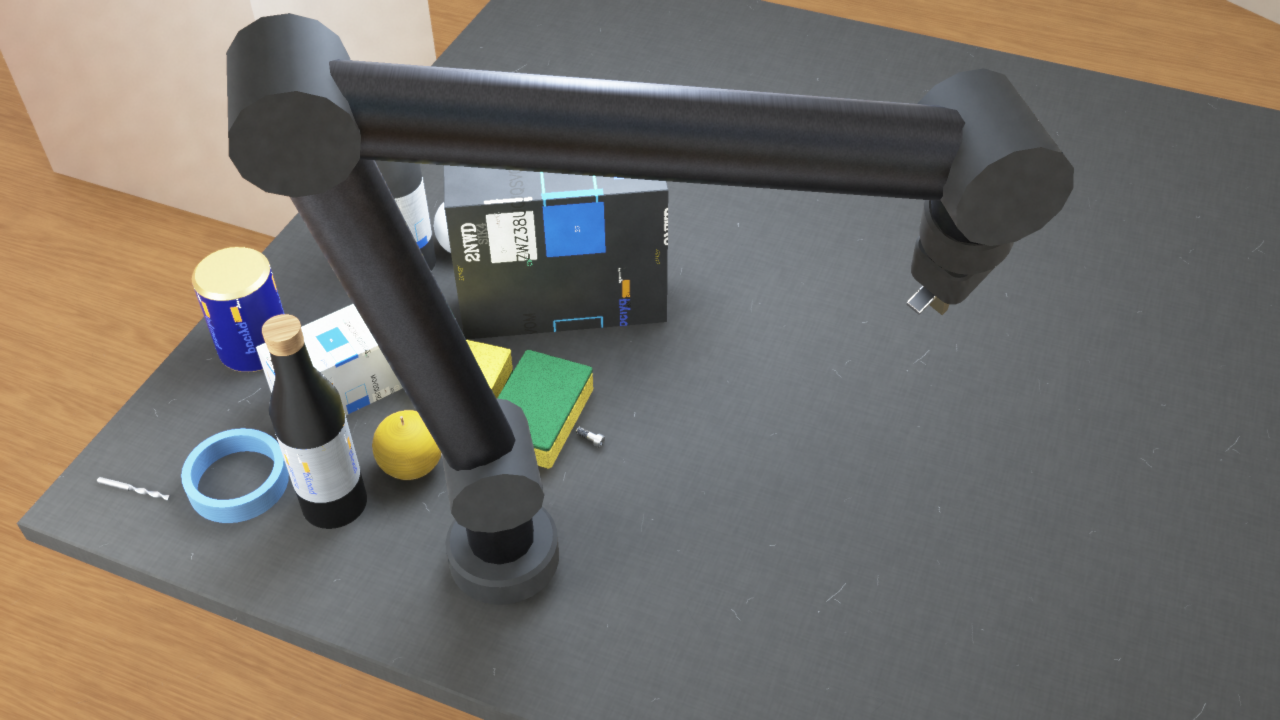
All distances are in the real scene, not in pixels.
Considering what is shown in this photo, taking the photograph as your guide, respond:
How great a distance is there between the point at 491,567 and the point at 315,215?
410 millimetres

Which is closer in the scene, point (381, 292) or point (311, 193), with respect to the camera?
point (311, 193)

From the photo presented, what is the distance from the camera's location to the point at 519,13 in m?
1.741

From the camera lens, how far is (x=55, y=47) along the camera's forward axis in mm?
2367

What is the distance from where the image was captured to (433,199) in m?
1.476

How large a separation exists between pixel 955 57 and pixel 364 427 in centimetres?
91.8

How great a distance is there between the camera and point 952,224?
0.831 meters

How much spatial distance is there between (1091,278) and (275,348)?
0.860 metres

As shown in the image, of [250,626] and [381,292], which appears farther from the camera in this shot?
[250,626]

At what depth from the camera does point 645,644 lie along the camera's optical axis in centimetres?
108.0

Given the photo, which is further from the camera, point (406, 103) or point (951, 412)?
point (951, 412)

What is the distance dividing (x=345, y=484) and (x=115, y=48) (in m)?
1.512

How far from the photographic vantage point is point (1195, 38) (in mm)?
2959

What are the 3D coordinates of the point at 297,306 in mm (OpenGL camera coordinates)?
(-363, 57, -1359)

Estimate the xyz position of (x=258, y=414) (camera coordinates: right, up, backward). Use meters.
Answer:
(-0.374, -0.054, -1.257)

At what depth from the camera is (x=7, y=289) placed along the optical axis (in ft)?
7.942

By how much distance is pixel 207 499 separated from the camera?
1.157m

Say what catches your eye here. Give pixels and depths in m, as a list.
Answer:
- box [555,250]: 1.247 m
